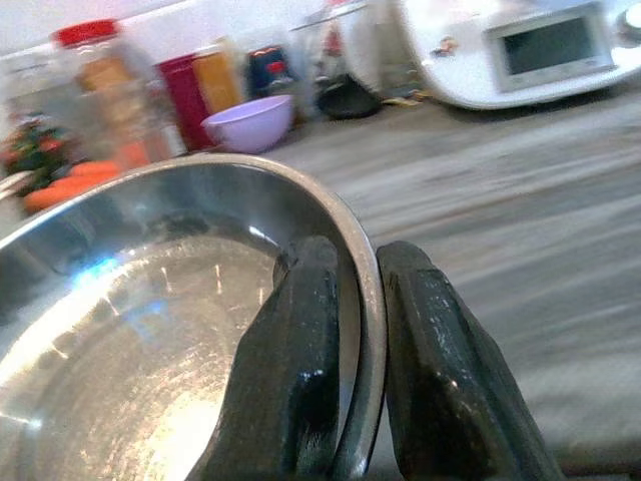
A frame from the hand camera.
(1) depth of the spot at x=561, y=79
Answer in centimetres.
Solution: 43.0
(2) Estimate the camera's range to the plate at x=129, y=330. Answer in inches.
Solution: 6.2
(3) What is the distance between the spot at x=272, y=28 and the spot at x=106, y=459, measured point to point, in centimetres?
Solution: 72.1
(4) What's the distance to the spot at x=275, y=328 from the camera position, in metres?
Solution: 0.066
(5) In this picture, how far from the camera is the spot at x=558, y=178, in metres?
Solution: 0.303
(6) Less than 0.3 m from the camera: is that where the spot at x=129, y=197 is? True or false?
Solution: true
